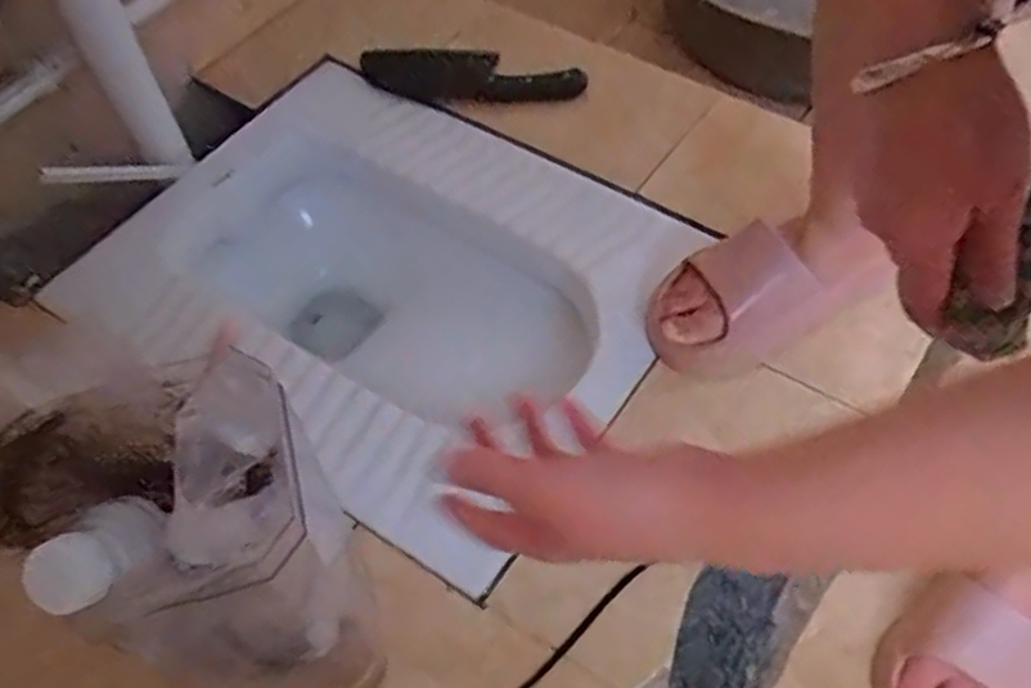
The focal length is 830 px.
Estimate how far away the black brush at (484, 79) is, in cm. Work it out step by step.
Edge pixels: (362, 74), (587, 78)
Real size parallel to the image plane ≈ 24.7 cm
Size in the image = √((587 − 362)² + (78 − 74)²) = 225 px
Depth = focal length × real size ÷ size in the image = 830 × 24.7 ÷ 225 = 91.1 cm
